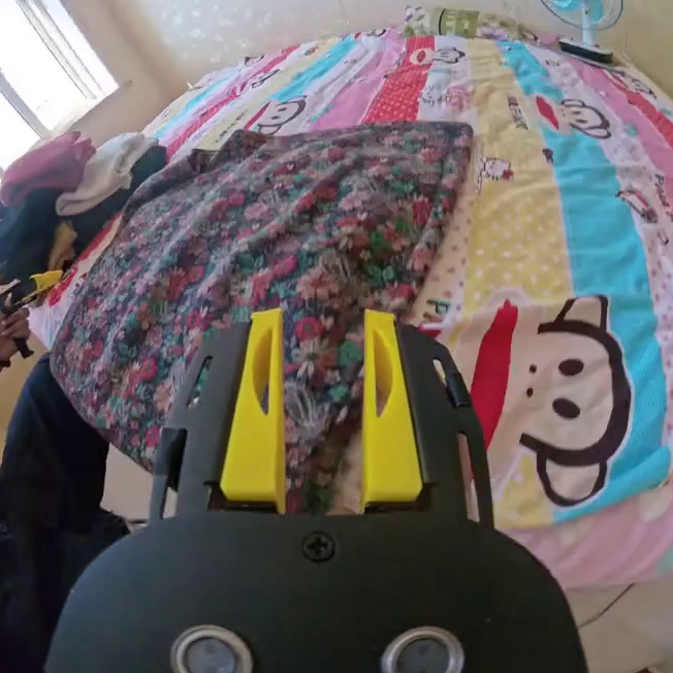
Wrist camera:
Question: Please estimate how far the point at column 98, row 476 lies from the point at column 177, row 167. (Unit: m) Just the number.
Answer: 0.695

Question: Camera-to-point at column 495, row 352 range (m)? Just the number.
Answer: 0.239

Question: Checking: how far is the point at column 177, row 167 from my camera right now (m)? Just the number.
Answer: 0.494

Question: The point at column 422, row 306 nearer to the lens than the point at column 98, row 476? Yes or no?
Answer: yes

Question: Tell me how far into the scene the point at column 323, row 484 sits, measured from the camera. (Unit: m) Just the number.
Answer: 0.214

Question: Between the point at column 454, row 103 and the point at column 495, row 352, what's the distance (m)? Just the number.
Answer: 0.532

